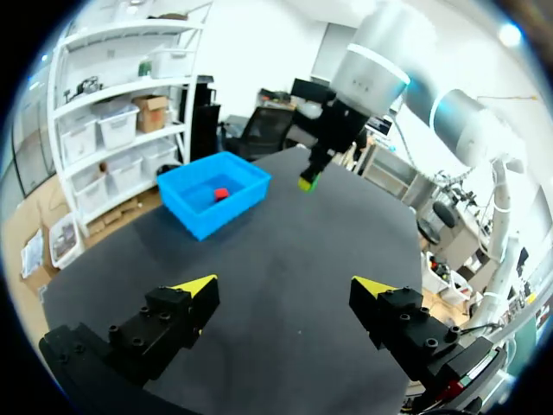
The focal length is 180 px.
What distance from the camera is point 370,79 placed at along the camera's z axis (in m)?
0.16

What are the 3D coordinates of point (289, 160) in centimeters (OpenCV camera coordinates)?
(1.9, -21.1, 73.3)

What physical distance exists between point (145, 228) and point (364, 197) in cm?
71.9

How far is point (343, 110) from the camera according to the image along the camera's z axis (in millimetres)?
219

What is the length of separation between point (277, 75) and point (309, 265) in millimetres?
2960

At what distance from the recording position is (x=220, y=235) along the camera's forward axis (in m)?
0.35

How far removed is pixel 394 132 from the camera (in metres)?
2.31

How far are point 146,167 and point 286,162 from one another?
4.031ft

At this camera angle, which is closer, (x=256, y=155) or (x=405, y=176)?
(x=256, y=155)

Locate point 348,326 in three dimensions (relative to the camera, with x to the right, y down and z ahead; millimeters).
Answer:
(117, 209, 270)

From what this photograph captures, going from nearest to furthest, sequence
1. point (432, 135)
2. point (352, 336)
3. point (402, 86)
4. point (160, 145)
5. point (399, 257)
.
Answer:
point (402, 86), point (352, 336), point (399, 257), point (160, 145), point (432, 135)

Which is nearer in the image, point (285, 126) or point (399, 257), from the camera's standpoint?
point (399, 257)

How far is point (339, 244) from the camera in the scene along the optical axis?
1.422 feet

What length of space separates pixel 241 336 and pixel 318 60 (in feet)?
12.80

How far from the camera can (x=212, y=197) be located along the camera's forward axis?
0.43 metres

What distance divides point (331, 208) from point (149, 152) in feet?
5.03

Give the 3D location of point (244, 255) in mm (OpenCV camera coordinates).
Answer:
(-77, 83, 335)

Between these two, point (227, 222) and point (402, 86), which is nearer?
point (402, 86)

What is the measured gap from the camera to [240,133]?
1.53 metres

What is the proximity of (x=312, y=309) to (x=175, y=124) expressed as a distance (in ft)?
5.29

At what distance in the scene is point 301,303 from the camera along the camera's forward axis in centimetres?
29.0

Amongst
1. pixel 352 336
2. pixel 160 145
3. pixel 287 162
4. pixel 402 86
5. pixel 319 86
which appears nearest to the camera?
pixel 402 86

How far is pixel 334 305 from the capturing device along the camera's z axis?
0.30 metres
